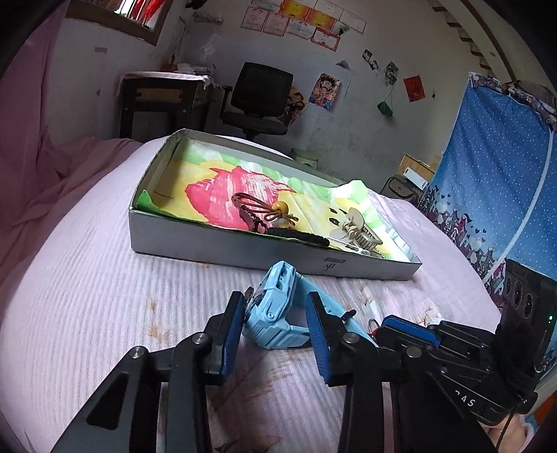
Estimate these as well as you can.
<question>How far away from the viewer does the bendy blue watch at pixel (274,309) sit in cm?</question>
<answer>The bendy blue watch at pixel (274,309) sits about 10.3 cm away.</answer>
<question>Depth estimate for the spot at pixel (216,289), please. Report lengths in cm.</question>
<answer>13.5 cm.</answer>
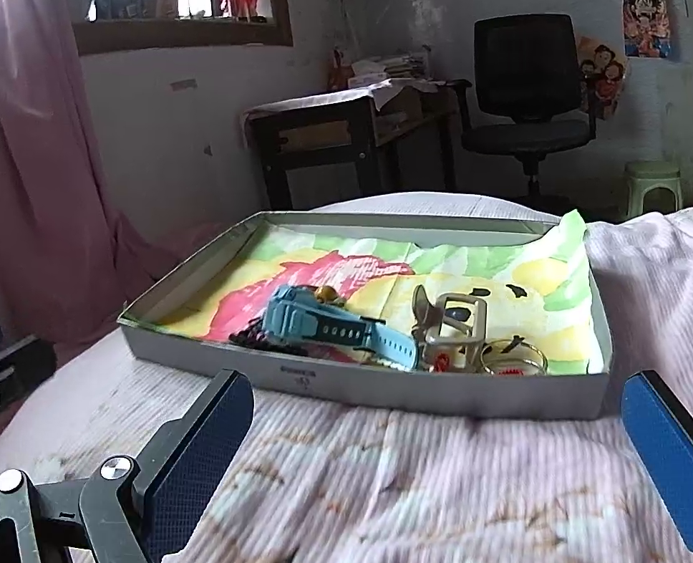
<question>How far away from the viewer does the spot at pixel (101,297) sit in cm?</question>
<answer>The spot at pixel (101,297) sits about 68.5 cm away.</answer>
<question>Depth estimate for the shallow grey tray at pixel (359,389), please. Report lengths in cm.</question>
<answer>25.2 cm.</answer>
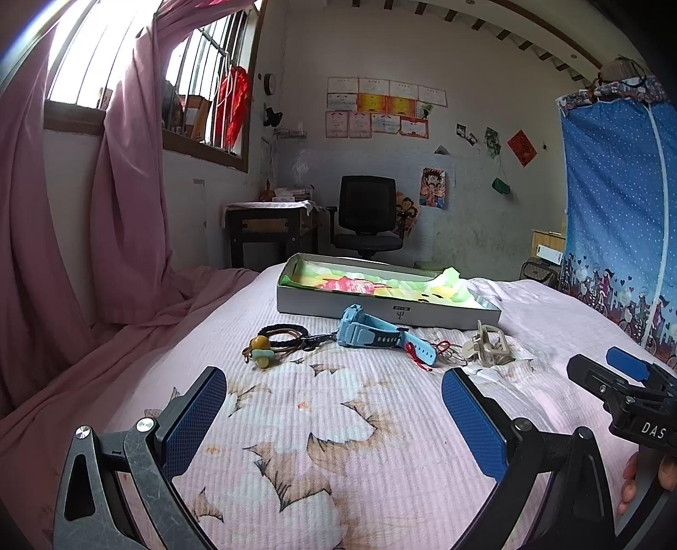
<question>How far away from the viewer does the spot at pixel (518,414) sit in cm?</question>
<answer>The spot at pixel (518,414) sits about 15.4 cm away.</answer>
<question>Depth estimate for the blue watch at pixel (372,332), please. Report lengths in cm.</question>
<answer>26.0 cm.</answer>
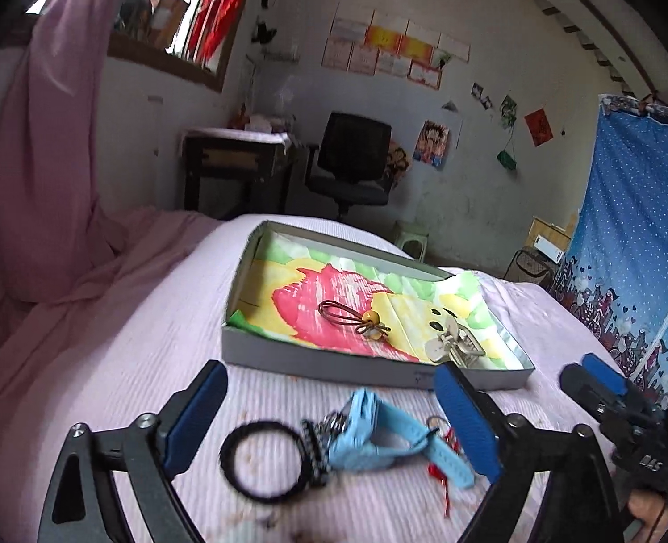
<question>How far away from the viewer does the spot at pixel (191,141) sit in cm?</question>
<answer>The spot at pixel (191,141) sits about 85.9 cm away.</answer>
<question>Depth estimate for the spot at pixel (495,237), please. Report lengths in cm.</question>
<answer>233.0 cm.</answer>
